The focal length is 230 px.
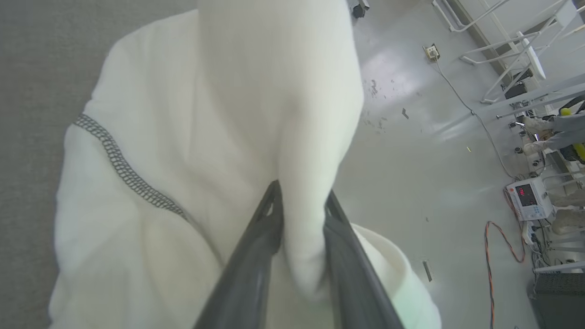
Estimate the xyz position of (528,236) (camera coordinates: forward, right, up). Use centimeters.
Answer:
(155.3, 163.1, -49.8)

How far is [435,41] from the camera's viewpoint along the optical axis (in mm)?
1694

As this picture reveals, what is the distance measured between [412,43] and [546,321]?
76.28 inches

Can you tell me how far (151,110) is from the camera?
0.135 metres

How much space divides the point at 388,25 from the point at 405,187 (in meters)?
1.004

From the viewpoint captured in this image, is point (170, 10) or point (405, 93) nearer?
point (170, 10)

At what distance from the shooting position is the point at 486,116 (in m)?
1.776

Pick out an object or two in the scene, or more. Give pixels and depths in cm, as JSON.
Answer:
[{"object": "garment", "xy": [200, 114], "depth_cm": 12.9}]

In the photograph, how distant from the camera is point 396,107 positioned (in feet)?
3.795

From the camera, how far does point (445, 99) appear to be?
1488 mm

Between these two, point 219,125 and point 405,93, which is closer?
point 219,125

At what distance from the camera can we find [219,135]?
126 mm

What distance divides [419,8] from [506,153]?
1.306m

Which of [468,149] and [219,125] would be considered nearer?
[219,125]

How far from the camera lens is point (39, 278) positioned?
0.350ft

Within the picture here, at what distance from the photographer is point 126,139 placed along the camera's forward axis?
0.430 ft

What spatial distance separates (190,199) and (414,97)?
4.625 ft

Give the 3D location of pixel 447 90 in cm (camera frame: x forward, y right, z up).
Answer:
(155.6, 104.3, 49.9)
